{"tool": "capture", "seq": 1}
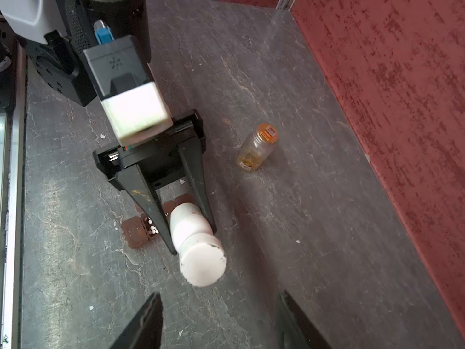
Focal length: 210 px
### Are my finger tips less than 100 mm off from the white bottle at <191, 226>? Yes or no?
Yes.

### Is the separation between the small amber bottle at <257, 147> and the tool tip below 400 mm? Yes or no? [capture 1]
Yes.

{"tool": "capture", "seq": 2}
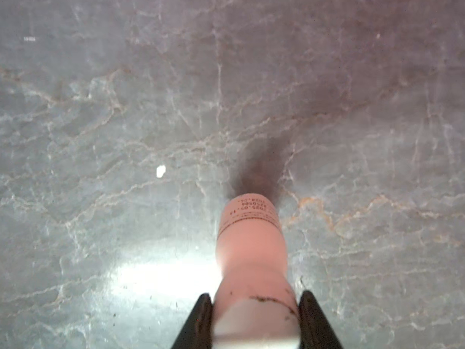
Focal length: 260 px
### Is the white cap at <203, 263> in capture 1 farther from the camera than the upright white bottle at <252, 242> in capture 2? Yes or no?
Yes.

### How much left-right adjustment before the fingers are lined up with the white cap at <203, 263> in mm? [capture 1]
Left 7 mm.

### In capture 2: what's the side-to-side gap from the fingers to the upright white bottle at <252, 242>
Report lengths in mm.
Right 2 mm.

